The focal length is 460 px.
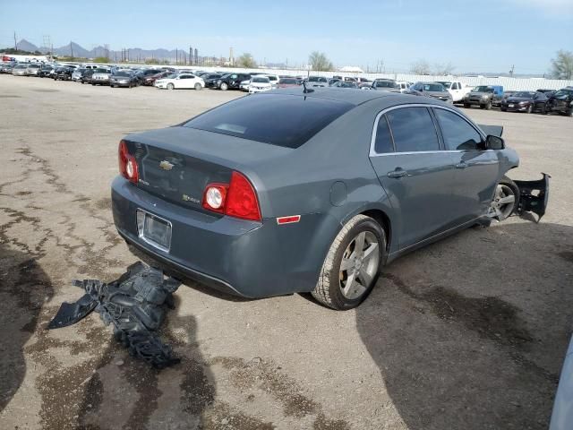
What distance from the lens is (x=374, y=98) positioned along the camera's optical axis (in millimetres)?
3768

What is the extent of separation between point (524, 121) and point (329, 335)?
76.3ft

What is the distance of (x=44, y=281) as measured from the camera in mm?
3701

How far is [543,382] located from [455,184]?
2.03m

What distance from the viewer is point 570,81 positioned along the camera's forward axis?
50.9m

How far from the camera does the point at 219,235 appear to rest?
2.70 metres

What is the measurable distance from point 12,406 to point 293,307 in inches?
74.3

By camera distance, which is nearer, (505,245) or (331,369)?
(331,369)

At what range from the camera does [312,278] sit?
3.09 metres

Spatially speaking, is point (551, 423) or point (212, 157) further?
point (212, 157)

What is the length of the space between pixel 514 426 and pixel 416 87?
28.4m

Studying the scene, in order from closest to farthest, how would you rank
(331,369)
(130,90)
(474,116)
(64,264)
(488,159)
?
(331,369) → (64,264) → (488,159) → (474,116) → (130,90)

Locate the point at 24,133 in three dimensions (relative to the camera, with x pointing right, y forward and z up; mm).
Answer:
(-6410, 11203, 1983)

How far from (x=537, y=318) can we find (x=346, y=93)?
92.7 inches

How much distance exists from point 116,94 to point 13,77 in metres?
25.3

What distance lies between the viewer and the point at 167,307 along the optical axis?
3402mm

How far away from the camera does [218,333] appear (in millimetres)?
3117

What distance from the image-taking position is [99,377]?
2.63 m

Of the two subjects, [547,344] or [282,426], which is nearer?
[282,426]

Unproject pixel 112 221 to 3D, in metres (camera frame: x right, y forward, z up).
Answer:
(-1.95, 5.12, -0.08)

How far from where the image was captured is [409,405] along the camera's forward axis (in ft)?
8.29

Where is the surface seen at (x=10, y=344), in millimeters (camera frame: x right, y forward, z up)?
(-1747, 2895, -818)

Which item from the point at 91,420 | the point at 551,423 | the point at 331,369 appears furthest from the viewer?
the point at 331,369
